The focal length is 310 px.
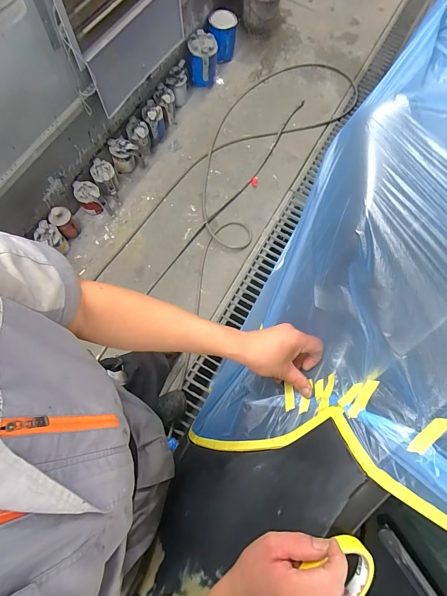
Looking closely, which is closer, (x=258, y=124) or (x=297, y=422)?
(x=297, y=422)

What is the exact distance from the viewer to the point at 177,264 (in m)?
1.57

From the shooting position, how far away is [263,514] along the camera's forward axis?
1.328 feet

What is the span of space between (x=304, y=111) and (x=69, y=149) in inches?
52.30

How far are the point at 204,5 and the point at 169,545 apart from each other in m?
2.49

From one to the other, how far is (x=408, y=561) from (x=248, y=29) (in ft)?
8.78

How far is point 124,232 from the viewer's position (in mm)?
1616

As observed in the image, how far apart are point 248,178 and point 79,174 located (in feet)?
2.87

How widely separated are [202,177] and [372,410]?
1.60m

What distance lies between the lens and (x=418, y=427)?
32.2 cm

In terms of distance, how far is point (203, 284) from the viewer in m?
1.55

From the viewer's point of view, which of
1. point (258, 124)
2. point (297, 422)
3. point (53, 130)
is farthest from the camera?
point (258, 124)

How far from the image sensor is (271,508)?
402 mm

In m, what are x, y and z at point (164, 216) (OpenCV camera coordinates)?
(-0.313, -0.434, 1.638)

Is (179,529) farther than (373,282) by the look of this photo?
Yes

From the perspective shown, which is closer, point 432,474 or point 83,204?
point 432,474

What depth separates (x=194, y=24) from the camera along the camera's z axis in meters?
1.81

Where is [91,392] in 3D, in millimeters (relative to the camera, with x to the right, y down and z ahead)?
(-140, 100, 327)

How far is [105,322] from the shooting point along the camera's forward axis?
0.39 m

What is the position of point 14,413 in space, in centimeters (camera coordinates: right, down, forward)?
(-15.6, 8.6, 23.0)

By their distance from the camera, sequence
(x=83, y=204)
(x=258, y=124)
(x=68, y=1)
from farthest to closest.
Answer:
(x=258, y=124), (x=83, y=204), (x=68, y=1)

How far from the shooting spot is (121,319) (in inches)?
15.50

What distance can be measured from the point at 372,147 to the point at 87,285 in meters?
0.39
